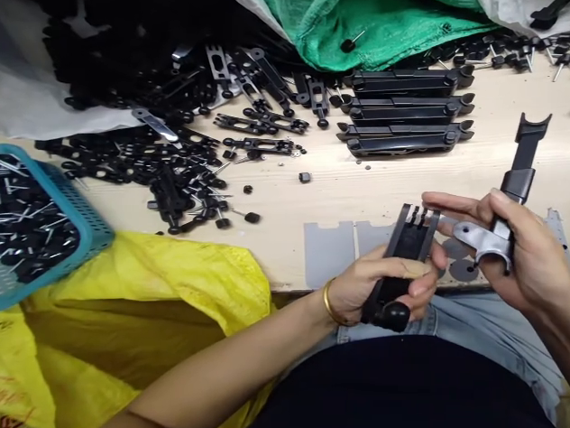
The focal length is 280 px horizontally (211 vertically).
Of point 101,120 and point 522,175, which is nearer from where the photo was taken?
point 522,175

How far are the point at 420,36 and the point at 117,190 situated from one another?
0.513 metres

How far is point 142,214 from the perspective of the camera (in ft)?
1.583

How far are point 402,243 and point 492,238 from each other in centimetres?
7.9

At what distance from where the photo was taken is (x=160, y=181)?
45.4 cm

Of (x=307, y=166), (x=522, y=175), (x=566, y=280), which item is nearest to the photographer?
(x=566, y=280)

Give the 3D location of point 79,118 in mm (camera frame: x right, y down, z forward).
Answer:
(-266, -175, 457)

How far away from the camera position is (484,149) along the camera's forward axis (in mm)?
294

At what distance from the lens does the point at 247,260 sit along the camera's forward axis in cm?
40.1

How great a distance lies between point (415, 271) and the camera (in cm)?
21.1

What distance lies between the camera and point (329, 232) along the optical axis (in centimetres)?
37.5

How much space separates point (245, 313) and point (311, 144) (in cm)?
28.6

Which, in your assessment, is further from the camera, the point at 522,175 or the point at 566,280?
the point at 522,175

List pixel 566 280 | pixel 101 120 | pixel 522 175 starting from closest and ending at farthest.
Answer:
1. pixel 566 280
2. pixel 522 175
3. pixel 101 120

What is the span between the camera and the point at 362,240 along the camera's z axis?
357mm

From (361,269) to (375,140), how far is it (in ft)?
0.666

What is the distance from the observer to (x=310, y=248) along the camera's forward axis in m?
0.385

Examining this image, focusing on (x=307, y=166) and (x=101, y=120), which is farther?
(x=101, y=120)

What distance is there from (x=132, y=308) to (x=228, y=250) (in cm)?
32.2

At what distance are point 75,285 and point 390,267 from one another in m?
0.465

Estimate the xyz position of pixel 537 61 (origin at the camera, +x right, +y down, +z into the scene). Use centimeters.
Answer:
(31.9, -25.6, 25.9)

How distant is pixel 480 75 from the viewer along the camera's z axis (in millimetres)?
290

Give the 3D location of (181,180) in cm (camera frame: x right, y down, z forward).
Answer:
(-13.4, -6.4, 43.8)
